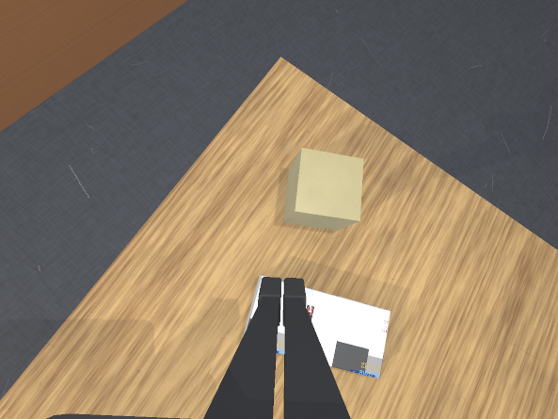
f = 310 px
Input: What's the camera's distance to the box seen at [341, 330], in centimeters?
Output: 25.0 cm.
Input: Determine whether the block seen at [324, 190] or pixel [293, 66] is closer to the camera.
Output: The block seen at [324, 190].
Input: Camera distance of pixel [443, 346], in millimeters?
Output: 283 mm.
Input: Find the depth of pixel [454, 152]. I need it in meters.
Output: 0.329 m.
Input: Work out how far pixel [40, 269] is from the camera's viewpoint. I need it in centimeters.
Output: 24.4 cm.
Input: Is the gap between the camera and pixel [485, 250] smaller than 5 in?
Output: No.
